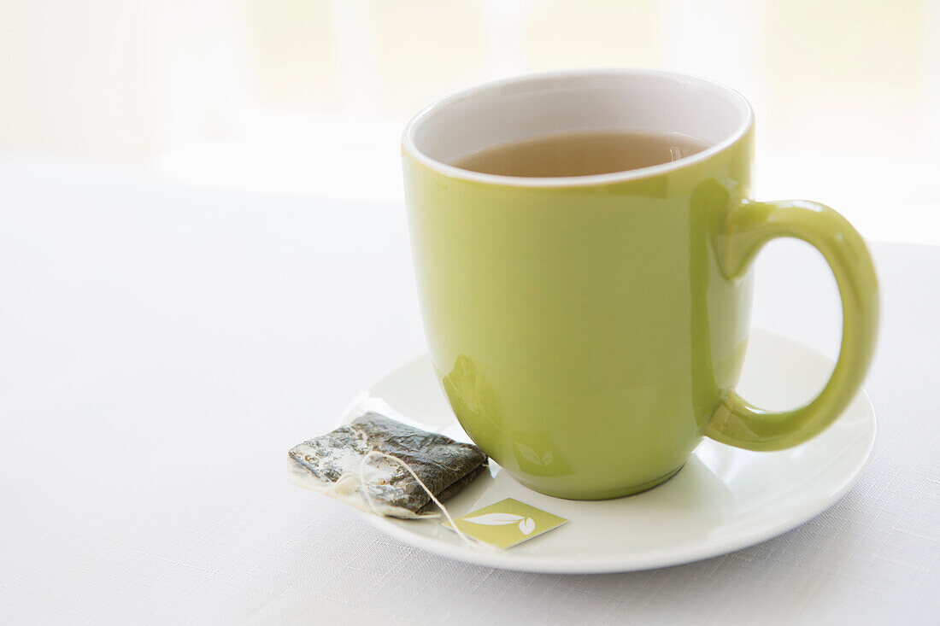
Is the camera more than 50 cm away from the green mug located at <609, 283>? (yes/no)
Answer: No.
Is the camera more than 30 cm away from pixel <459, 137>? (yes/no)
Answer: Yes.
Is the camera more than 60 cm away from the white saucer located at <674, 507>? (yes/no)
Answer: No.
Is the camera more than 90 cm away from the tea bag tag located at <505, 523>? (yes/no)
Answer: No.
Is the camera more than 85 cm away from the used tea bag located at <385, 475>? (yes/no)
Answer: No.
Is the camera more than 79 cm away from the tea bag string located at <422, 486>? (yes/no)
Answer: No.
